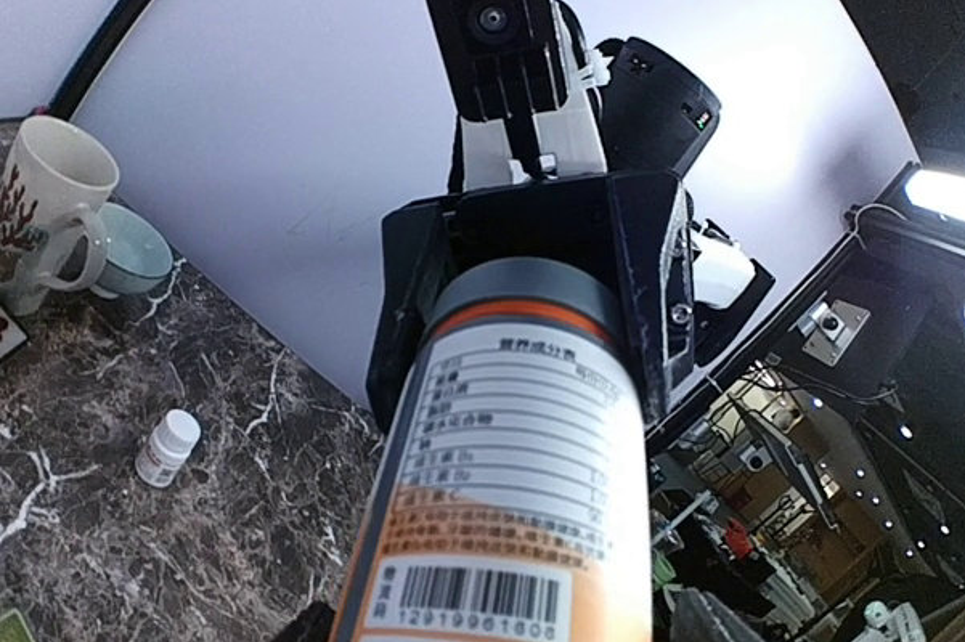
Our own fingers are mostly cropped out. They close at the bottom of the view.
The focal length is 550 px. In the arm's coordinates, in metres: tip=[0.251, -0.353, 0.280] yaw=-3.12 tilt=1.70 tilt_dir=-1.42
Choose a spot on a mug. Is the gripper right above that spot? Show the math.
Mug: at (69, 182)
Where the gripper would land: (513, 628)
Error right in the picture ≈ -0.288 m
Error up in the picture ≈ 0.219 m
Picture right, in the arm's axes = (cos(yaw), sin(yaw)) = (cos(-3.12), sin(-3.12)) = (-1.000, -0.022)
Picture up, in the arm's axes = (-sin(yaw), cos(yaw)) = (0.022, -1.000)
Move = error right × picture right + error up × picture up = -0.288 × (-1.000, -0.022) + 0.219 × (0.022, -1.000) = (0.293, -0.213) m
Target = tip + move = (0.251, -0.353) + (0.293, -0.213) = (0.544, -0.566) m
Length of the move = √(0.293² + (-0.213)²) = 0.362 m
Lined up (within 0.02 m)? 0.362 ≥ 0.02, so no
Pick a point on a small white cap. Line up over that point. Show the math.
Small white cap: at (177, 434)
Where the gripper would land: (513, 628)
Error right in the picture ≈ -0.118 m
Error up in the picture ≈ 0.231 m
Picture right, in the arm's axes = (cos(yaw), sin(yaw)) = (cos(-3.12), sin(-3.12)) = (-1.000, -0.022)
Picture up, in the arm's axes = (-sin(yaw), cos(yaw)) = (0.022, -1.000)
Move = error right × picture right + error up × picture up = -0.118 × (-1.000, -0.022) + 0.231 × (0.022, -1.000) = (0.123, -0.228) m
Target = tip + move = (0.251, -0.353) + (0.123, -0.228) = (0.374, -0.581) m
Length of the move = √(0.123² + (-0.228)²) = 0.259 m
Lined up already (within 0.02 m)? 0.259 ≥ 0.02, so no
